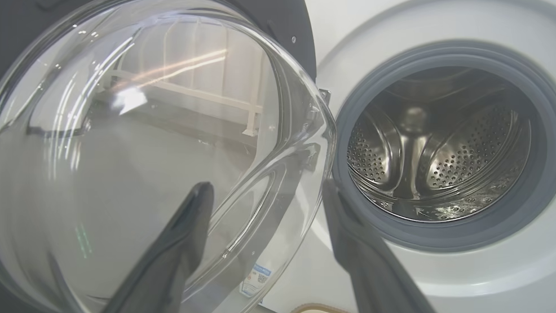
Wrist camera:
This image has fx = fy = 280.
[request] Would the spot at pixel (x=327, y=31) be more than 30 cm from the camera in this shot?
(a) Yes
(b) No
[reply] a
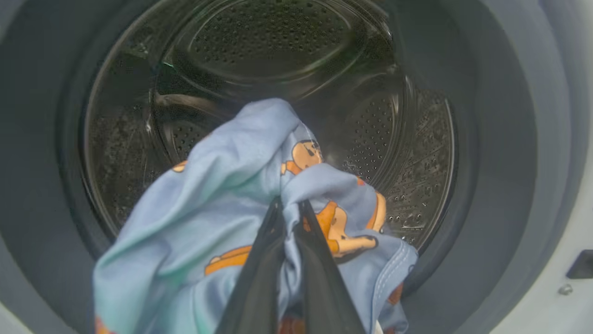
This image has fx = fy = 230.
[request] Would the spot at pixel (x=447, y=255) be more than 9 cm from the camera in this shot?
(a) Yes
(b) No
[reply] a
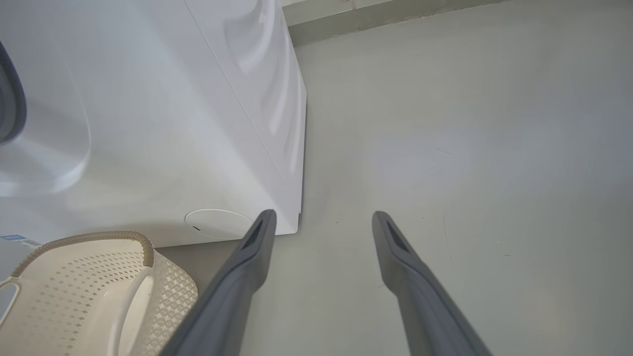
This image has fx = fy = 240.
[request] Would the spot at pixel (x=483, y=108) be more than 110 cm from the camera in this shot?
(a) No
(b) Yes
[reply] a
